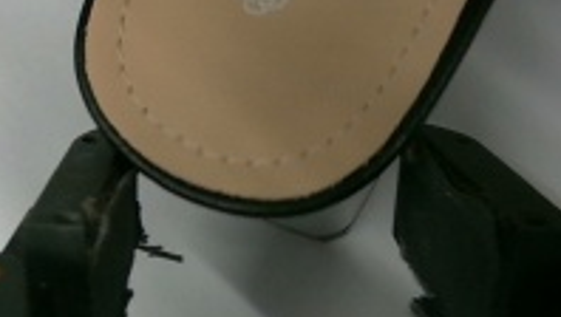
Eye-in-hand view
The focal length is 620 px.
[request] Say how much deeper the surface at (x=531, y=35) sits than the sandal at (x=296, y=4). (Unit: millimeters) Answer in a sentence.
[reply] Relative to the camera, the surface at (x=531, y=35) is deeper than the sandal at (x=296, y=4) by 54mm.
